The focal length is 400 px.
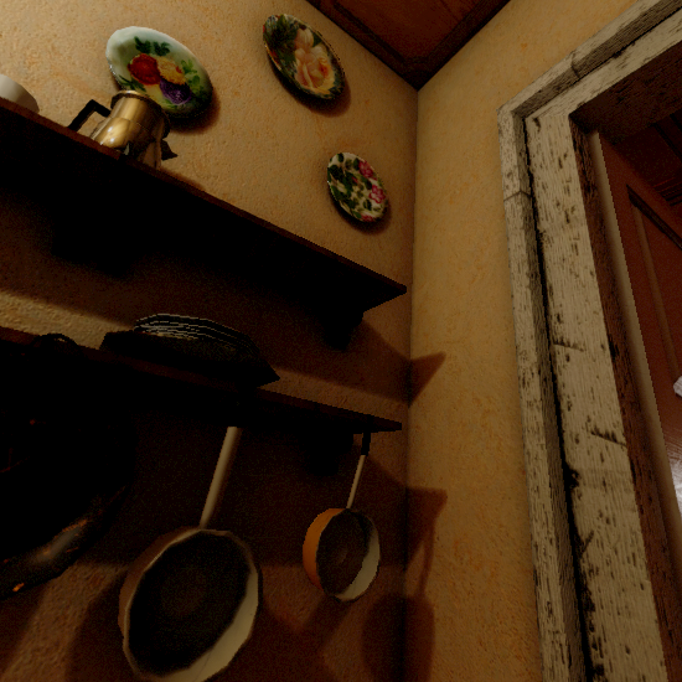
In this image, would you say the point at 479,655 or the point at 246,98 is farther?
the point at 246,98

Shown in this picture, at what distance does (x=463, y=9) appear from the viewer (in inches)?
64.6

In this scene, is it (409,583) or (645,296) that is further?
(409,583)

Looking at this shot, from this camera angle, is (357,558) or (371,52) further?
(371,52)

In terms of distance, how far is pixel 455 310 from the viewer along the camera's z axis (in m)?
1.38

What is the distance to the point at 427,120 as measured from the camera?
1858 mm

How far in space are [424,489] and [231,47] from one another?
1648 millimetres

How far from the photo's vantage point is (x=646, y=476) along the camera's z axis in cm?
90

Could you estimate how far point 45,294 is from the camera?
0.87 m

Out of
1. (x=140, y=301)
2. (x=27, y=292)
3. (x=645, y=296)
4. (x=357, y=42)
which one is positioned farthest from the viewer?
(x=357, y=42)

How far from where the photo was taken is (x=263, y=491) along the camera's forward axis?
107cm

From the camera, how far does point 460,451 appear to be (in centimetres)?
122

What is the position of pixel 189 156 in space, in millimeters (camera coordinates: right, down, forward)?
(-460, -559, 1155)

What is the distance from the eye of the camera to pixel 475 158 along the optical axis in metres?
1.51

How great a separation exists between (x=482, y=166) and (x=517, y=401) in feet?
2.92

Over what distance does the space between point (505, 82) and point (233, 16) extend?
3.45 feet

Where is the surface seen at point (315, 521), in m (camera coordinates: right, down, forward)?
(-0.06, 0.41, 0.93)

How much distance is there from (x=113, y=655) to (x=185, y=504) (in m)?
0.29

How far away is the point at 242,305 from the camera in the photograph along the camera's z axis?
1.15 meters

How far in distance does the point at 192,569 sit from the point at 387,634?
0.71 metres

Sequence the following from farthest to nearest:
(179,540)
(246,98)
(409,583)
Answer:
(246,98) > (409,583) > (179,540)

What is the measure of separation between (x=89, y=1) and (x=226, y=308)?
0.98 metres

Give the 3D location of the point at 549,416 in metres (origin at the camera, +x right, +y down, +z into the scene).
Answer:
(0.51, 0.18, 1.01)
